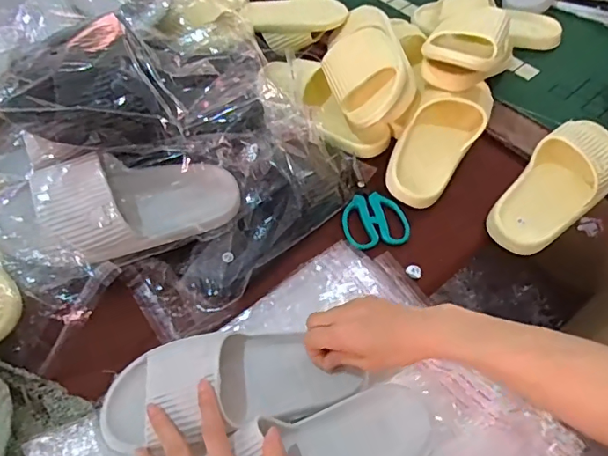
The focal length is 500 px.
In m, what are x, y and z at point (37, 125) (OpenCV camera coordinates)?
(-0.264, -0.101, 0.503)

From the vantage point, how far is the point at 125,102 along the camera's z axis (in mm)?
528

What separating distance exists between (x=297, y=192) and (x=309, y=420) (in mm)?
271

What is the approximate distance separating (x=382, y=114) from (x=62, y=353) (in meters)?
0.498

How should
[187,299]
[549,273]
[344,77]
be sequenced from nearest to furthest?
1. [187,299]
2. [344,77]
3. [549,273]

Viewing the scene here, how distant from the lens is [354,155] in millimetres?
735

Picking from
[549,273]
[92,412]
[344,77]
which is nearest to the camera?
[92,412]

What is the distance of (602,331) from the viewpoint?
864 millimetres

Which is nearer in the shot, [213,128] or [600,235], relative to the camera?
[213,128]

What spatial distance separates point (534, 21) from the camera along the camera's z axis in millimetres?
906

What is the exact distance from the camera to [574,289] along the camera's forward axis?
0.881m

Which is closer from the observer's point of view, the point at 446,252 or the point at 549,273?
the point at 446,252

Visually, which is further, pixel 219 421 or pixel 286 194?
pixel 286 194

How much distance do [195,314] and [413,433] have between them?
0.262m

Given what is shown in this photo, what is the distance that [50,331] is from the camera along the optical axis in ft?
1.665

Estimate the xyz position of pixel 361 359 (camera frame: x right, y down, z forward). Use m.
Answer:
(0.055, 0.126, 0.477)

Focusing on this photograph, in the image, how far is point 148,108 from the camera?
54.0 centimetres

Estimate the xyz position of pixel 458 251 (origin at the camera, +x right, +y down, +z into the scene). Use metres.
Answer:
(0.202, 0.030, 0.650)

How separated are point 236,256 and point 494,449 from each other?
0.346 m

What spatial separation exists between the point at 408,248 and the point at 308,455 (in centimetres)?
29.1

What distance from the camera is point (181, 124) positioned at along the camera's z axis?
1.817 feet

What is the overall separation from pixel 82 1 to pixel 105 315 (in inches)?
19.62

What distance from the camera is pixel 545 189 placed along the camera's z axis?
0.679m
